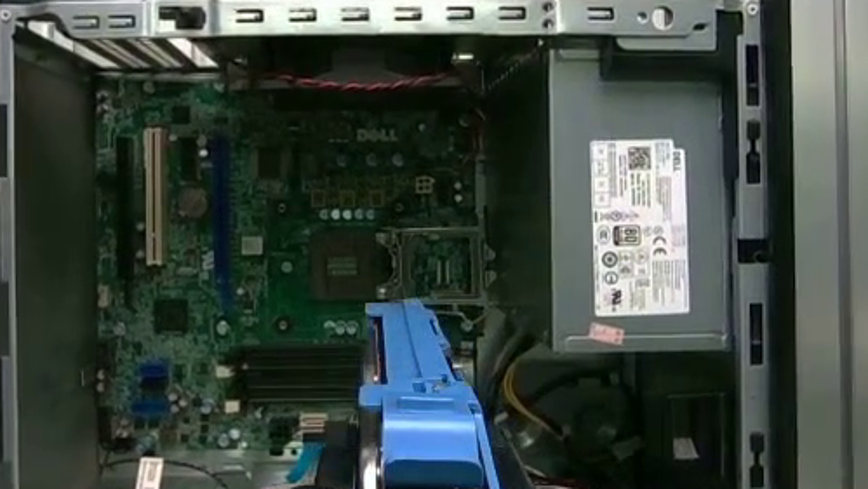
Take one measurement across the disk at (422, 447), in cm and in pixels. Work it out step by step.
Physical size ≈ 2.4 cm
Opposite edges: (360, 447), (491, 447)
Apparent size = 491 − 360 = 131 px
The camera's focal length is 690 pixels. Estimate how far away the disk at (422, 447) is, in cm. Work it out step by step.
Distance from the camera = focal length × physical size / apparent size = 690 × 2.4 / 131 = 12.6 cm
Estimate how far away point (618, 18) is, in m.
0.29
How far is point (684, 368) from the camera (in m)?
0.32
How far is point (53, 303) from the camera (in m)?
0.36
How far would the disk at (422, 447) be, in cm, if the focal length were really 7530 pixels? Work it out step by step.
Distance from the camera = focal length × physical size / apparent size = 7530 × 2.4 / 131 = 138.0 cm
